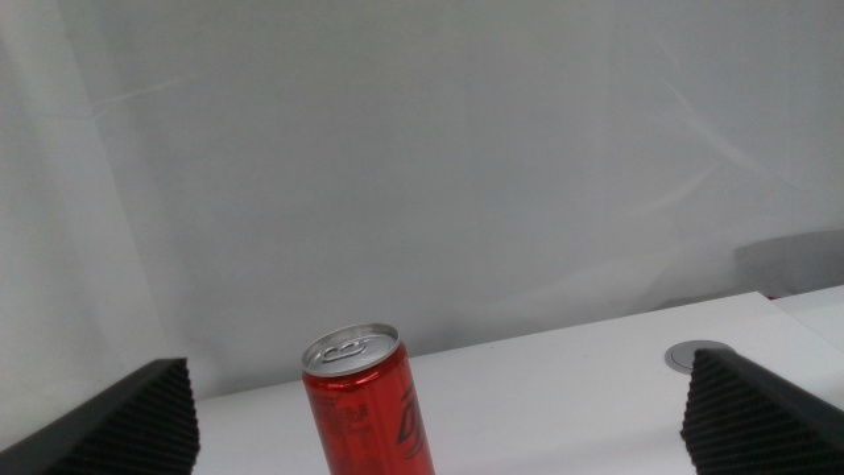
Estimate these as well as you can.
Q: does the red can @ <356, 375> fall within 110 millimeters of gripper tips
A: no
